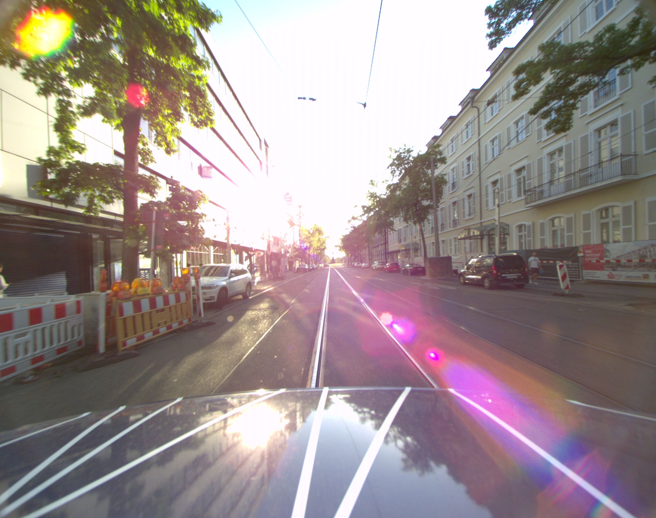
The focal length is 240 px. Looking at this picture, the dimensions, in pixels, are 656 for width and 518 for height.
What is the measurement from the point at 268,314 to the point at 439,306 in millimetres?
6030

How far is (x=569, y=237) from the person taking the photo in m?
14.1

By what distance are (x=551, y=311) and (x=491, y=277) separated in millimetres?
5581

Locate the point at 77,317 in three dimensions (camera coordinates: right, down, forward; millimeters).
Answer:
(-4740, 1112, 4556)

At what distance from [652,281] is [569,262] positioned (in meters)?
3.40

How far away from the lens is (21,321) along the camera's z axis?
3.56 metres

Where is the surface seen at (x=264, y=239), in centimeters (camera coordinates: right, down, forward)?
(-883, -268, 3408)

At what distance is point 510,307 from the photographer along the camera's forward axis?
802 centimetres

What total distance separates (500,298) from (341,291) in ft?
23.9

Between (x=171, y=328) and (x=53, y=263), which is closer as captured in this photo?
(x=171, y=328)

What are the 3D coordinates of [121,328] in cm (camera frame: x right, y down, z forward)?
(-381, 129, 443)

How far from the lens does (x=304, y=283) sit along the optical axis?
66.9 ft

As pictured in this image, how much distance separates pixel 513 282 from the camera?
12.0 m

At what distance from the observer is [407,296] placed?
36.5 feet

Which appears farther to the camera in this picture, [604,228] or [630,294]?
[604,228]

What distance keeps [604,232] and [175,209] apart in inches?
756

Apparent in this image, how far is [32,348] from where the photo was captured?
12.2ft

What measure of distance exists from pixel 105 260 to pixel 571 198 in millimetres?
23728

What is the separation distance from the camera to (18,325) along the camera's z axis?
3.58 m

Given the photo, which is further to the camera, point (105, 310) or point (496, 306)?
point (496, 306)

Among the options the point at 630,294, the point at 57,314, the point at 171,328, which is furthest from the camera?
the point at 630,294

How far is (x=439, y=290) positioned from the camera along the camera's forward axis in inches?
501

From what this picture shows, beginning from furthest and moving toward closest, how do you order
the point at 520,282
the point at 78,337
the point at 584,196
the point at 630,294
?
1. the point at 584,196
2. the point at 520,282
3. the point at 630,294
4. the point at 78,337
